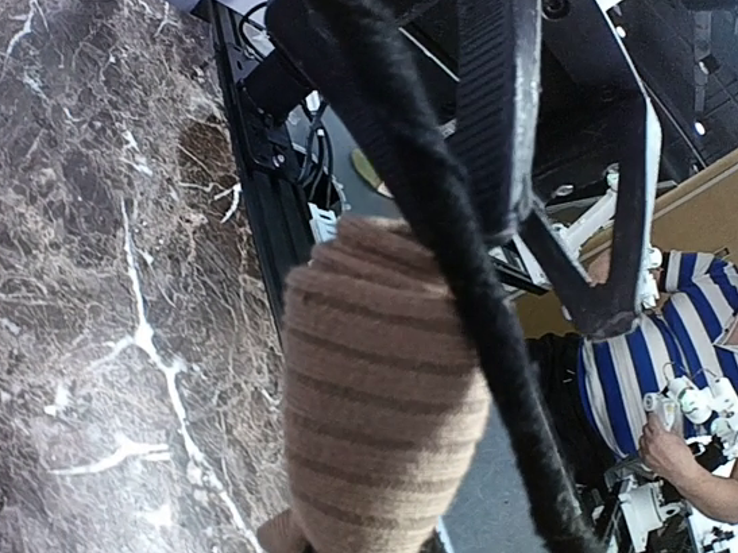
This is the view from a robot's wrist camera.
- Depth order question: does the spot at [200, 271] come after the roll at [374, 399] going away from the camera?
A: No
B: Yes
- B: Yes
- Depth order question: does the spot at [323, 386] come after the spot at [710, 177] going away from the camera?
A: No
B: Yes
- A: No
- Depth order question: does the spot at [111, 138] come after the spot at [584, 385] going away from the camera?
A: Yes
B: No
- B: No
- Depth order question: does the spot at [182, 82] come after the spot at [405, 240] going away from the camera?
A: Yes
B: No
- A: Yes
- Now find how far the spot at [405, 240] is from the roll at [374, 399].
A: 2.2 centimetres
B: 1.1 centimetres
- A: 2.2 centimetres
